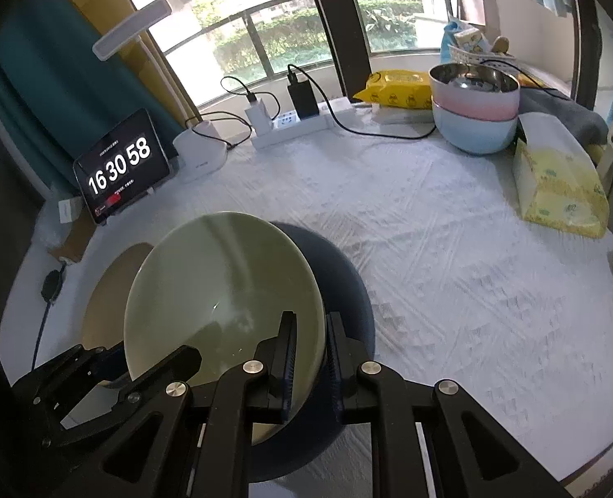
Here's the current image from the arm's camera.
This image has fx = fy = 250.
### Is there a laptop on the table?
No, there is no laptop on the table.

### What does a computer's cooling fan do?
It moves air through the computer to carry heat away from its parts.

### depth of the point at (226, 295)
about 0.161 m

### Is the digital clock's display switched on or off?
The clock's display is switched on.

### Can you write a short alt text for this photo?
A black gripper reaches toward round dishes on a white-covered table near a window, with a digital clock and a power strip behind them.

